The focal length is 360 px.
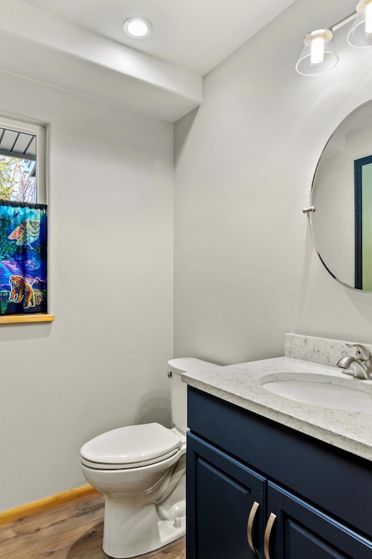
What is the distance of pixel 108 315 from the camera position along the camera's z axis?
219 cm

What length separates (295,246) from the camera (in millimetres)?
1639

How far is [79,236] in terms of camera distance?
210 centimetres

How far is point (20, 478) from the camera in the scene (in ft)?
6.13

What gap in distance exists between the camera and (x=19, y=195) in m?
2.01

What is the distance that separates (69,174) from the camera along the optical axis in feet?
6.79

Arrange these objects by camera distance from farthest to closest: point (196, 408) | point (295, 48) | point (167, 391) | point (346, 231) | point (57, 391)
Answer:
1. point (167, 391)
2. point (57, 391)
3. point (295, 48)
4. point (346, 231)
5. point (196, 408)

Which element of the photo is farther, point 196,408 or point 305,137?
point 305,137

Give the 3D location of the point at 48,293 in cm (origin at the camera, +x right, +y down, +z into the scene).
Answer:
(-77, 8, 200)

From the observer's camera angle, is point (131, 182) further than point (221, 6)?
Yes

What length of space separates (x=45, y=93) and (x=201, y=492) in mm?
2076

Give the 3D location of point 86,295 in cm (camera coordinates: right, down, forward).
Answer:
(-59, 9, 212)

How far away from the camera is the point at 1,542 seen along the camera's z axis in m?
1.64

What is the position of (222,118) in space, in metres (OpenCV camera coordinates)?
(0.20, -0.89, 2.08)

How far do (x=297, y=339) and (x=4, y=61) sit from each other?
6.28 ft

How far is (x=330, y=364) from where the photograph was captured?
4.67 feet

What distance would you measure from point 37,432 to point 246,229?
1.57 meters

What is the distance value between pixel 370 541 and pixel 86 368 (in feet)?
5.54

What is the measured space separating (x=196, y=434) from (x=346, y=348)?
64 cm

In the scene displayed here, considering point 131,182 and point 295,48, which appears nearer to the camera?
point 295,48

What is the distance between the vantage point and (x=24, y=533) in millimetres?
1718

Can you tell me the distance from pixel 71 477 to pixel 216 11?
2527 millimetres

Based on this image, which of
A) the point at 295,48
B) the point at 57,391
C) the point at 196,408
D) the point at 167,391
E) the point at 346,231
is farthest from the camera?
the point at 167,391
